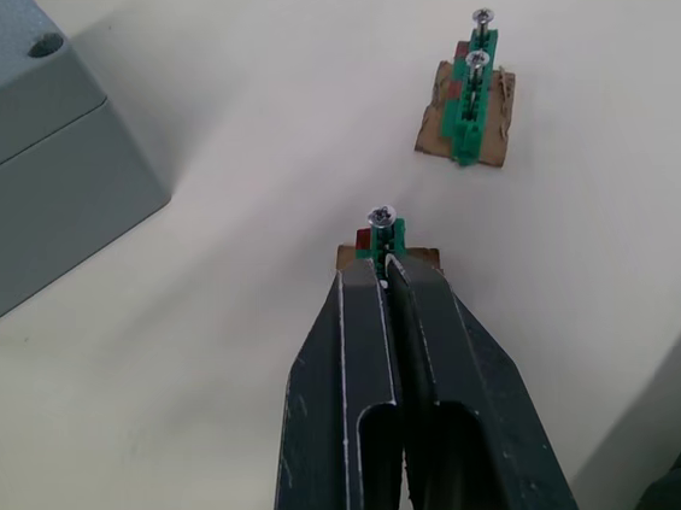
> What depth does the camera see the green screw holder at (385, 238) at? Use a full sentence.
The distance from the camera to the green screw holder at (385, 238) comes out to 4.6 inches.
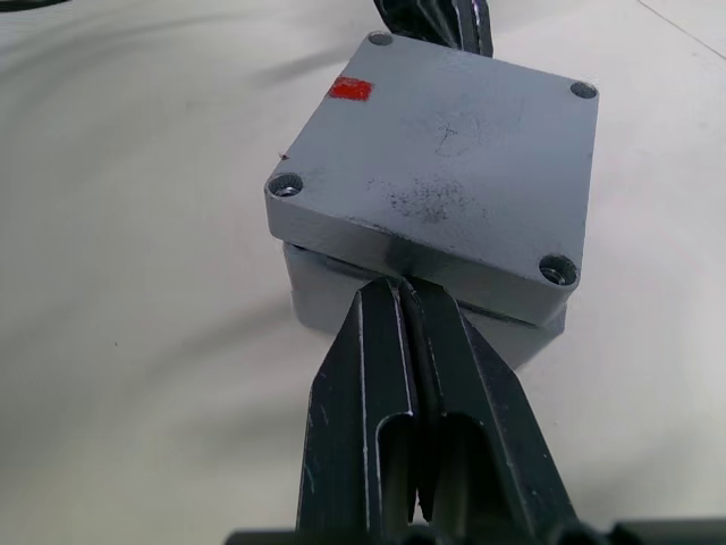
> What depth does the camera see the box at (329, 290) at? Use a full sentence.
The distance from the camera to the box at (329, 290) comes out to 4.8 inches.
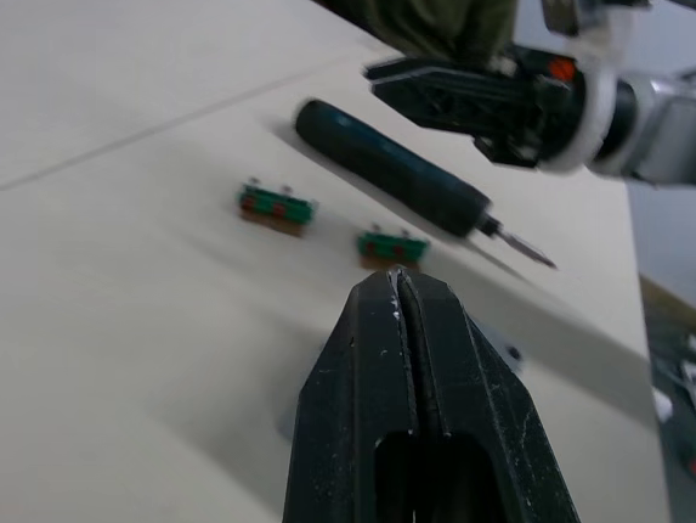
> What depth does the camera see the point at (135, 173) at? Use a full sentence.
The distance from the camera to the point at (135, 173) comes out to 11.3 inches.
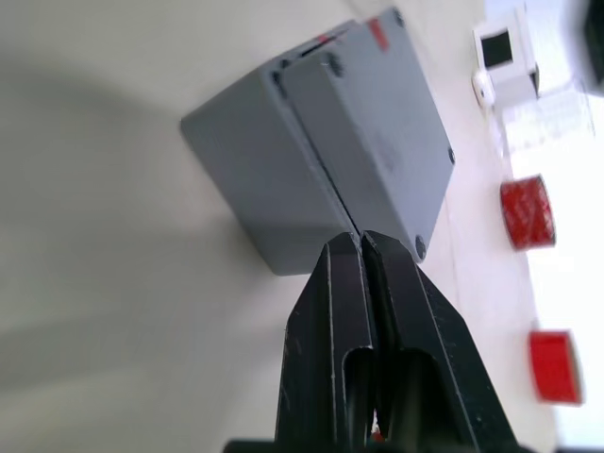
> What depth does the camera see the lid at (377, 131) at? Use a full sentence.
The distance from the camera to the lid at (377, 131) comes out to 4.1 inches.
